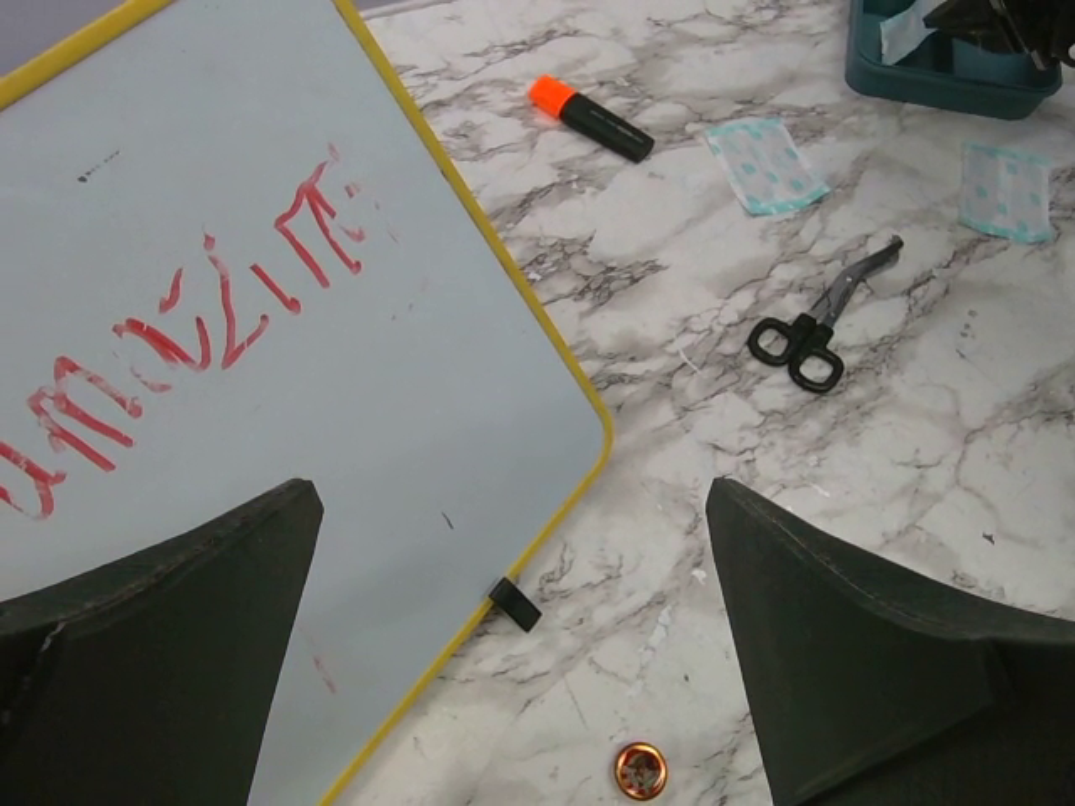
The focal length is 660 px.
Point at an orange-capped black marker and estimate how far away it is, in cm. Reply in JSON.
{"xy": [550, 93], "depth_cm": 50.6}
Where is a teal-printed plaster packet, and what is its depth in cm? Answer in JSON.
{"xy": [770, 177], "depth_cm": 48.9}
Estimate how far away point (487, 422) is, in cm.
31.3
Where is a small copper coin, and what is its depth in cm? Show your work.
Pixel: (640, 771)
Edges: (613, 771), (665, 771)
Size in the image = 665 − 613 = 52 px
Physical size ≈ 2.6 cm
Depth = focal length × physical size ÷ size in the image = 660 × 2.6 ÷ 52 = 33.0 cm
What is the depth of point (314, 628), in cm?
27.9
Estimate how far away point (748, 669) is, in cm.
12.2
